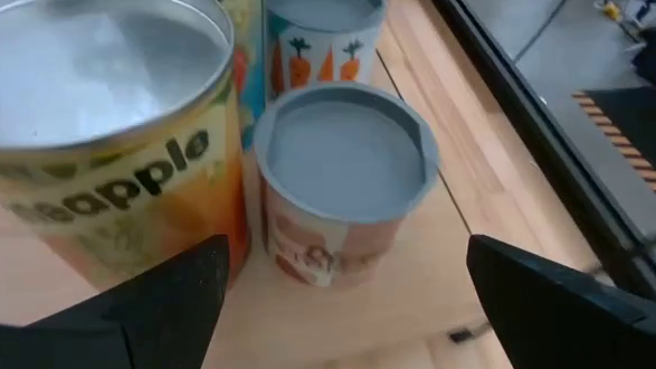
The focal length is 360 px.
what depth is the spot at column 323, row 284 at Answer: About 0.151 m
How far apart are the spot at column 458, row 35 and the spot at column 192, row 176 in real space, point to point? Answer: About 0.351 m
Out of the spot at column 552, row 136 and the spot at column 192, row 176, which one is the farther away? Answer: The spot at column 552, row 136
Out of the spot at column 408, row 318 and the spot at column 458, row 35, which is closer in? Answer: The spot at column 408, row 318
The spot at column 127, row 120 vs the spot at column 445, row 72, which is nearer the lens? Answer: The spot at column 127, row 120
